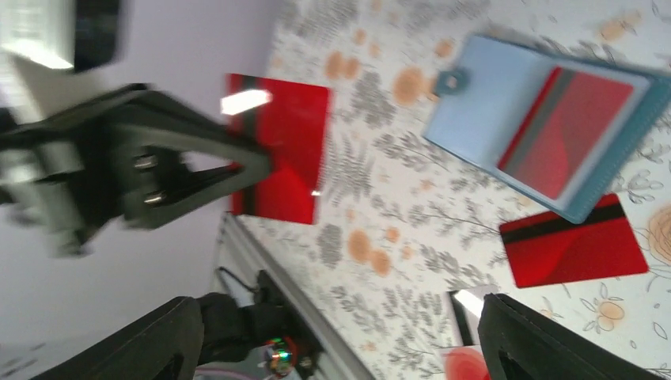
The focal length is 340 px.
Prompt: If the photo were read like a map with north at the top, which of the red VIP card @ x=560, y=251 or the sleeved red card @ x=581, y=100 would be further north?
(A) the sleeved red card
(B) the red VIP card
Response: (A)

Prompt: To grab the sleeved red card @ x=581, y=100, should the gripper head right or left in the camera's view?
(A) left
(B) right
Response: (B)

